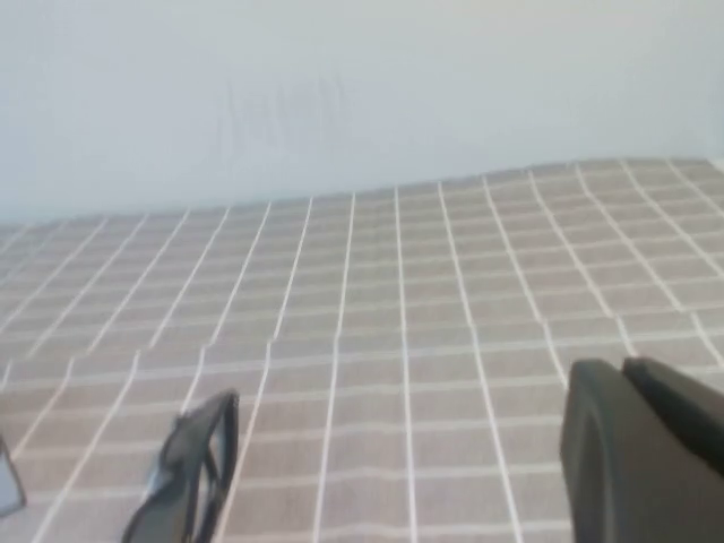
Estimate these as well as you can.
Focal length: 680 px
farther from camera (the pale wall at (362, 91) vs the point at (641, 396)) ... pale wall at (362, 91)
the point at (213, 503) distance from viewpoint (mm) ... 355
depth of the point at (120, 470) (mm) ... 382
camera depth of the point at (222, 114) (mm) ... 689
